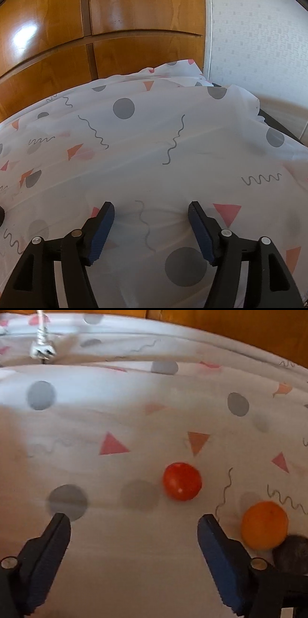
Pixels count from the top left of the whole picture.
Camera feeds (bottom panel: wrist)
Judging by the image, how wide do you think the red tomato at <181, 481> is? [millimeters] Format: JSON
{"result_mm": 31}
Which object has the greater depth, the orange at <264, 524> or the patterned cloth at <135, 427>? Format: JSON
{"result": "patterned cloth"}
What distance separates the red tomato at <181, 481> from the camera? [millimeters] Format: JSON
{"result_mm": 166}
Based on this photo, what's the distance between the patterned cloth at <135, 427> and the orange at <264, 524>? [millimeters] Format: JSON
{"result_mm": 141}
